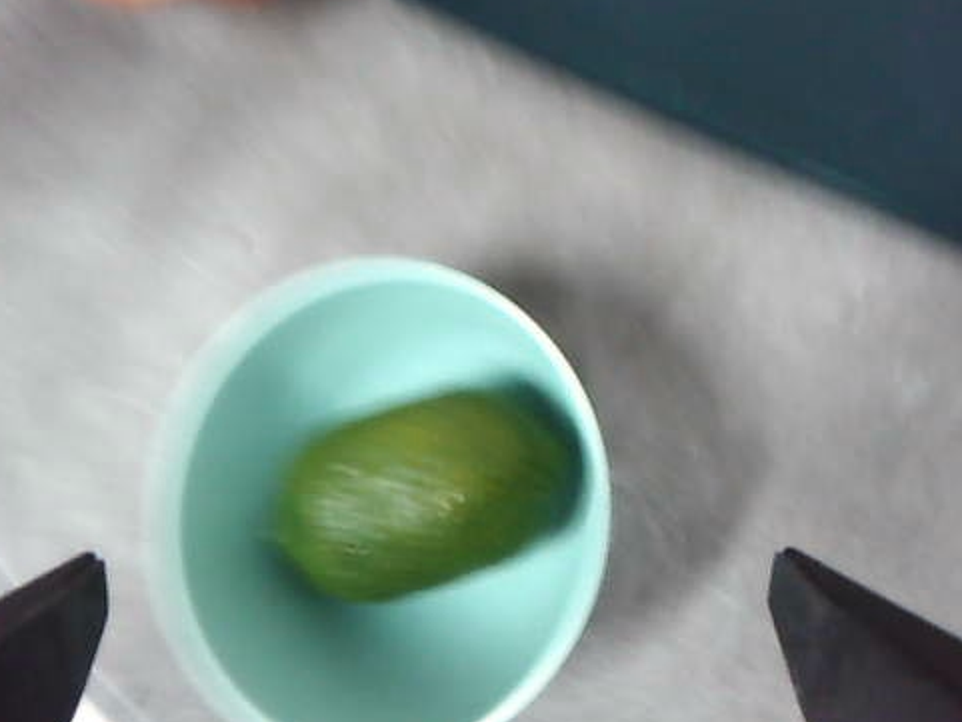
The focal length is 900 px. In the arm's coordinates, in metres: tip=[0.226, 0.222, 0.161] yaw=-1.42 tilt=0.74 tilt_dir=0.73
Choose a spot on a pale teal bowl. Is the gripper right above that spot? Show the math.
Pale teal bowl: pixel (433, 671)
Where the gripper would land: (663, 580)
Offset right in the image: about -0.055 m
Offset up in the image: about -0.024 m
Image right, in the arm's axes = (cos(yaw), sin(yaw)) = (cos(-1.42), sin(-1.42)) = (0.150, -0.989)
Image up, in the arm's axes = (-sin(yaw), cos(yaw)) = (0.989, 0.150)
Move = offset right * image right + offset up * image up = -0.055 * (0.150, -0.989) + (-0.024) * (0.989, 0.150) = (-0.032, 0.051) m
Goal = tip + move = (0.226, 0.222) + (-0.032, 0.051) = (0.194, 0.273) m
Length of the move = sqrt((-0.032)^2 + 0.051^2) = 0.060 m
Lined up (within 0.02 m)? 0.060 >= 0.02, so no
